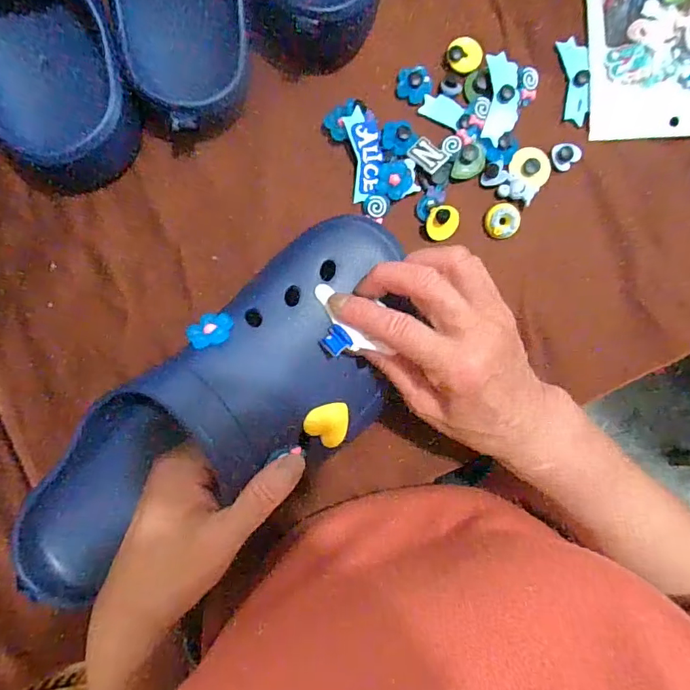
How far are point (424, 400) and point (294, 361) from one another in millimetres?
76

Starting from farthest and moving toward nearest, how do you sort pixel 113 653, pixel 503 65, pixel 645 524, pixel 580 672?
pixel 503 65 > pixel 645 524 > pixel 113 653 > pixel 580 672

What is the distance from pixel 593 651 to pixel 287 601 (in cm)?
14.5

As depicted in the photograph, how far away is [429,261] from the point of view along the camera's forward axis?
0.258m

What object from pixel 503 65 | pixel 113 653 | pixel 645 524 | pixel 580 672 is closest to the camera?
pixel 580 672

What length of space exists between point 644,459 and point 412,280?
1.033m

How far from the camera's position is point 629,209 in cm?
36.0

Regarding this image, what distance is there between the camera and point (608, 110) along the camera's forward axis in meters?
0.354

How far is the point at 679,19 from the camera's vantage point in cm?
34.5

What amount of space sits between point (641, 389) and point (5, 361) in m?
1.123

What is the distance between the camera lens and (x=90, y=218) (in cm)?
33.8

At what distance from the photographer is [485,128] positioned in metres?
0.342

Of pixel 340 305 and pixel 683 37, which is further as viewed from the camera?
pixel 683 37

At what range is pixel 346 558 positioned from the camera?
0.273 meters

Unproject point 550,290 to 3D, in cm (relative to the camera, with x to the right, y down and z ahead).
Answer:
(14.8, -3.9, 34.8)

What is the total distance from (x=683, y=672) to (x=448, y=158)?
1.005 ft

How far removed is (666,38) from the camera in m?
0.346

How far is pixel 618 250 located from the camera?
357 millimetres

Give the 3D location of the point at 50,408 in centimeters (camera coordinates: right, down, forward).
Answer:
(-20.0, 4.3, 33.0)

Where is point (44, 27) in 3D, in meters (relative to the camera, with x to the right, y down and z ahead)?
(-0.194, -0.205, 0.313)

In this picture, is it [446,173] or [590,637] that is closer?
[590,637]

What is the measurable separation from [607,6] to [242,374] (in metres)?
0.375

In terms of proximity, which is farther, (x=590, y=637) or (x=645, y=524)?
(x=645, y=524)
